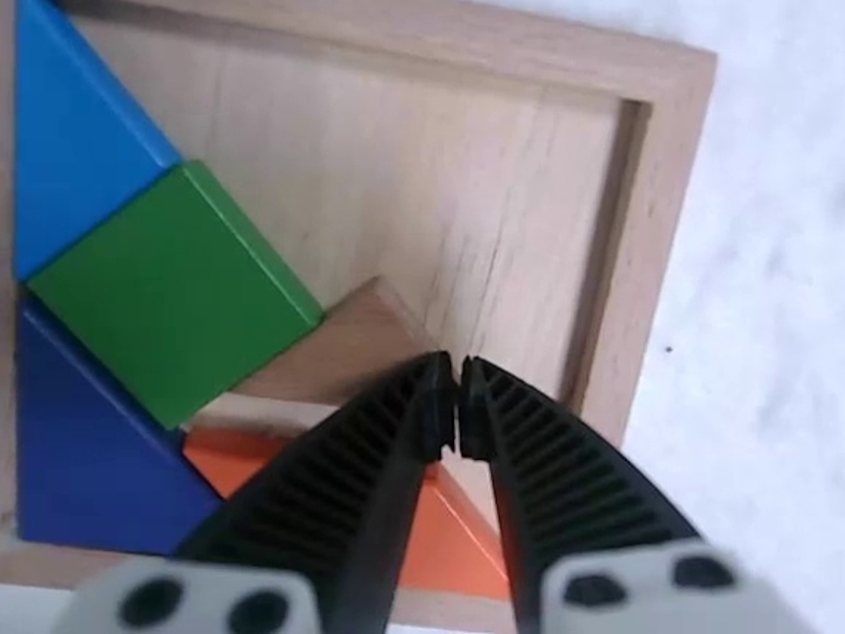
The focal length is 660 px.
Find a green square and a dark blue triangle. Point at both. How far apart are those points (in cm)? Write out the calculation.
Green square: at (173, 291), depth ~ 11.2 cm
Dark blue triangle: at (108, 482), depth ~ 12.2 cm
Gap in the image plane ~ 3.9 cm
Depth gap = 12.2 - 11.2 = 1.0 cm
Total distance = sqrt(gap in the image plane**2 + depth gap**2) = sqrt(3.9**2 + 1.0**2) = 4.0 cm
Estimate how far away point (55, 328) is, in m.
0.11
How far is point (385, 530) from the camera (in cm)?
9.6
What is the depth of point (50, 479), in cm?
12.2
